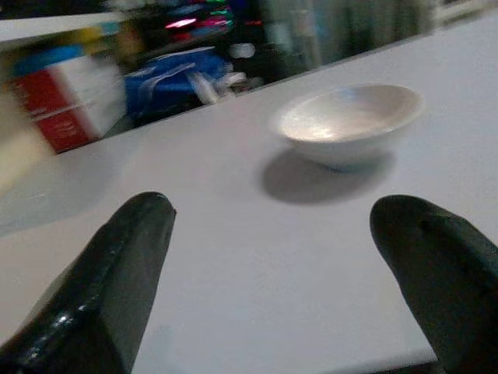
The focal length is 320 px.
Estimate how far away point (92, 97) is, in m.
0.862
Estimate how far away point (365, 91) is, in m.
0.380
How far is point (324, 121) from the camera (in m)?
0.387
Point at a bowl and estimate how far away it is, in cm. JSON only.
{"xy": [346, 128], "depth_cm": 37.9}
